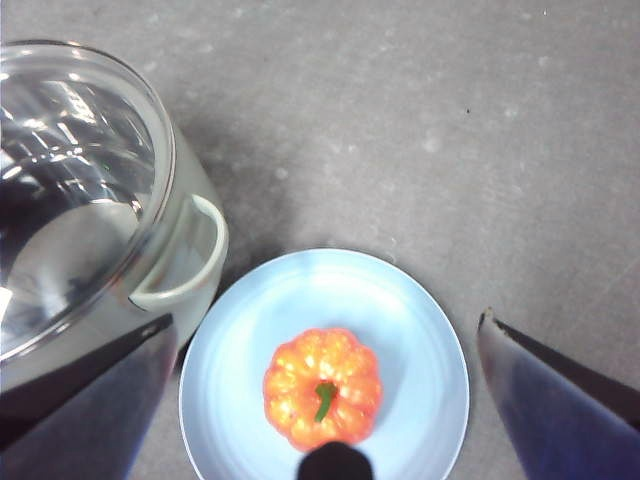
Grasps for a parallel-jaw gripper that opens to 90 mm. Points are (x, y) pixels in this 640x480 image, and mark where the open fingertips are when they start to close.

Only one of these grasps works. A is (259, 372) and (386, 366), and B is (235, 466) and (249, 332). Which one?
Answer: A

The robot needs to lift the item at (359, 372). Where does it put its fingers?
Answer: [[260, 417], [384, 364]]

